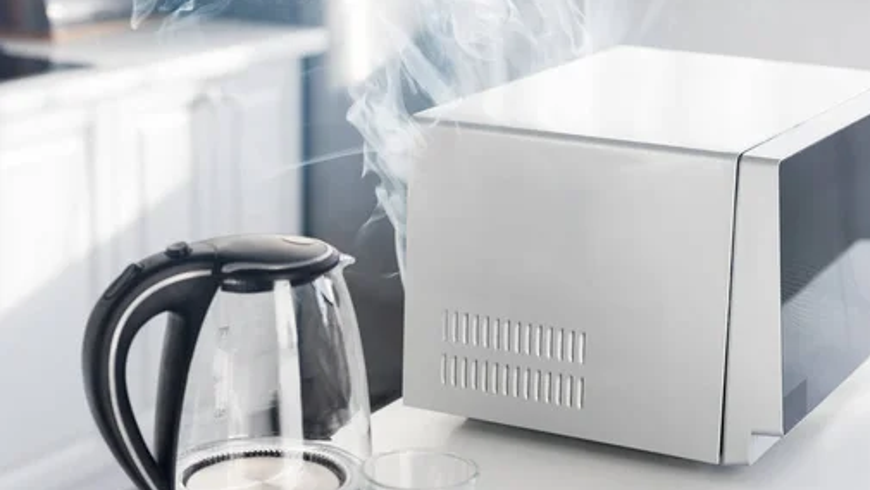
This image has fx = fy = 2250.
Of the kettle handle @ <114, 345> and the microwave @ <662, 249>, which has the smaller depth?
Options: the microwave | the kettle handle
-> the kettle handle
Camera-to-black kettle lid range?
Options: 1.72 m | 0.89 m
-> 1.72 m
